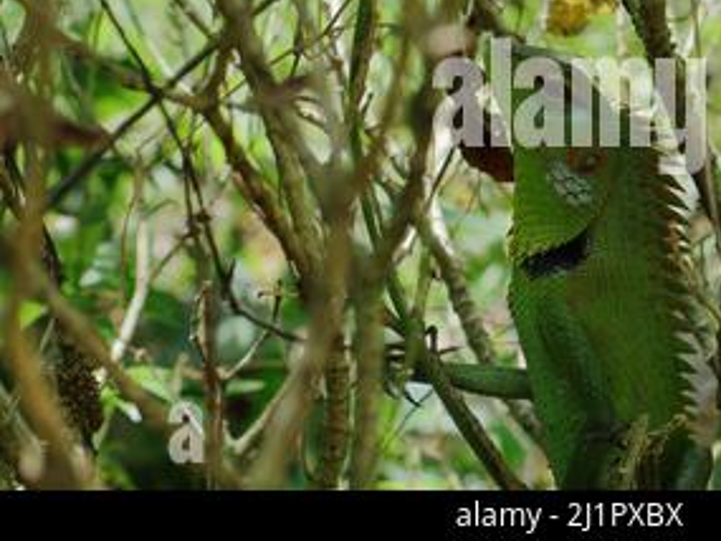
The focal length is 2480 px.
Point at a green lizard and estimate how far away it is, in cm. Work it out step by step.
Pixel: (603, 294)
Opposite edges: (557, 56), (638, 486)
Size in pixels = sqrt((638 - 557)^2 + (486 - 56)^2) = 438 px
Real size ≈ 12.3 cm
Distance from the camera = focal length * real size / size in pixels = 2480 * 12.3 / 438 = 69.6 cm
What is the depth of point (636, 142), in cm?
69.4
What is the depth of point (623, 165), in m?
0.694
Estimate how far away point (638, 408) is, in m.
0.700
